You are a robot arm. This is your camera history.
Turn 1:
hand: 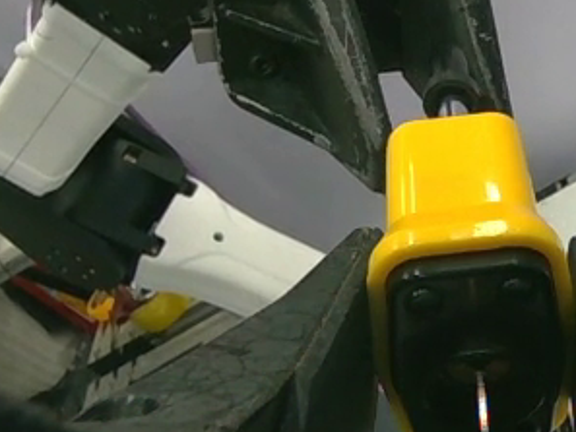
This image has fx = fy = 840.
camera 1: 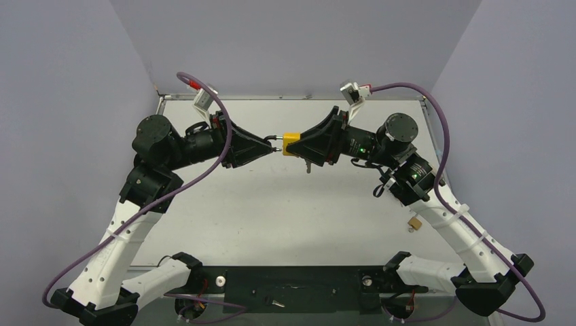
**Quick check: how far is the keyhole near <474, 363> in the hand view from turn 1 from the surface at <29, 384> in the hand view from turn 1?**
It's about 2.735 m.

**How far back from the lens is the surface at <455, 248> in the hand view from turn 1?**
Close to 0.115 m.

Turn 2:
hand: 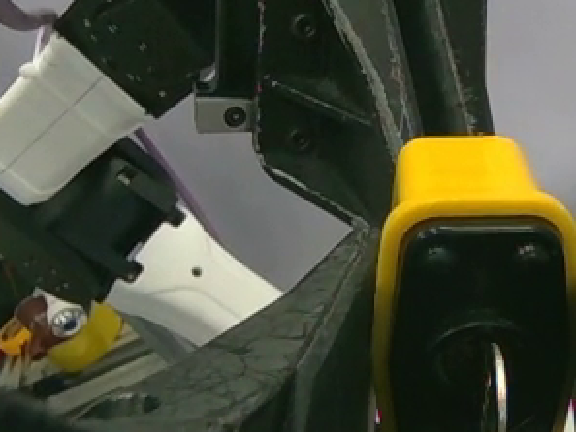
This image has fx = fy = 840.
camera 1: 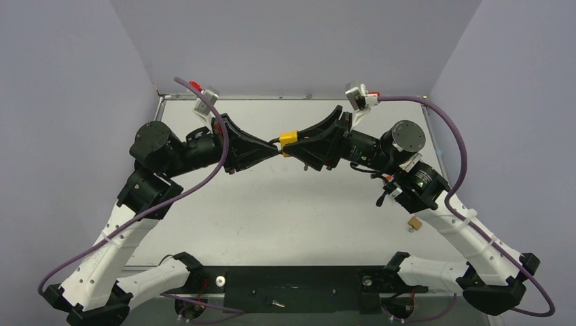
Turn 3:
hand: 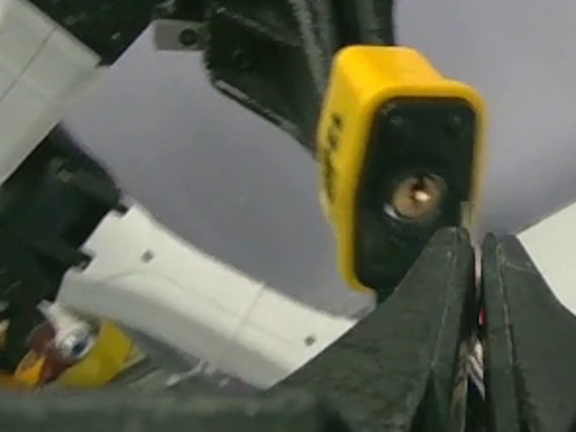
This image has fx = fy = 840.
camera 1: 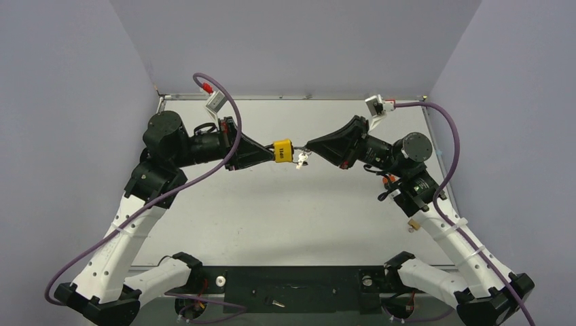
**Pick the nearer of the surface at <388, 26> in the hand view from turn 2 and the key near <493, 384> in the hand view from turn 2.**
The key near <493, 384> in the hand view from turn 2, I think.

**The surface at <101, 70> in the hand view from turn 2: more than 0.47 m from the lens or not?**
no

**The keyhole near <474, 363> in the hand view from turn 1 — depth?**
About 0.118 m.

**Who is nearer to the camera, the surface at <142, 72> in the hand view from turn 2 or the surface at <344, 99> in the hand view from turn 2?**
The surface at <344, 99> in the hand view from turn 2, it seems.

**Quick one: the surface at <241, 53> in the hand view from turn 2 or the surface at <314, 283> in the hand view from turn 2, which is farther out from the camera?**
Farther: the surface at <241, 53> in the hand view from turn 2

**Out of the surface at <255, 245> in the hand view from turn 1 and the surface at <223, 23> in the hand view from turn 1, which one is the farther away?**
The surface at <255, 245> in the hand view from turn 1 is further.

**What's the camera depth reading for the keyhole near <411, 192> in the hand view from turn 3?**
Looks like 0.177 m.

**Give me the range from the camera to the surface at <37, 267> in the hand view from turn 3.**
Looks like 0.568 m.

